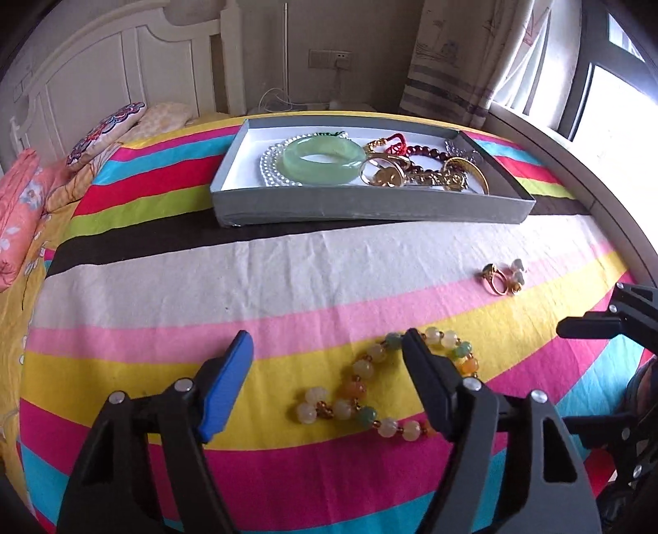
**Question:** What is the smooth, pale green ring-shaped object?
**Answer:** A bangle

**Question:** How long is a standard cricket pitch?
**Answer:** A standard cricket pitch is 22 yards long, or about 20 metres.

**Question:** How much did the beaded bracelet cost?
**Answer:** I can't tell its price from the photo.

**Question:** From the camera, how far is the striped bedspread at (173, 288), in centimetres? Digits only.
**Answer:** 14.1

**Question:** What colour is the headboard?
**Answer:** White

